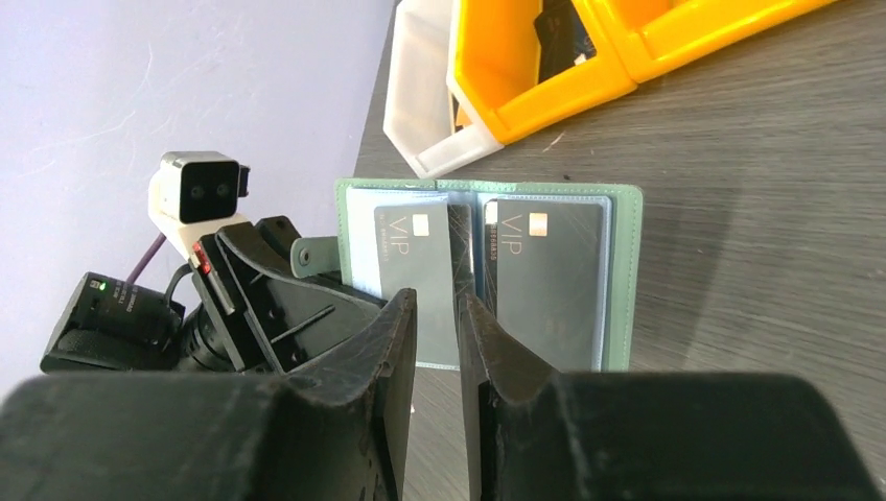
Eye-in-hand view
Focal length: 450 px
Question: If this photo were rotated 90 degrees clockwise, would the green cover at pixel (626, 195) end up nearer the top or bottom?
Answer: bottom

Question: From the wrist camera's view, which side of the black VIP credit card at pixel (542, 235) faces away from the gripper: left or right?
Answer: right

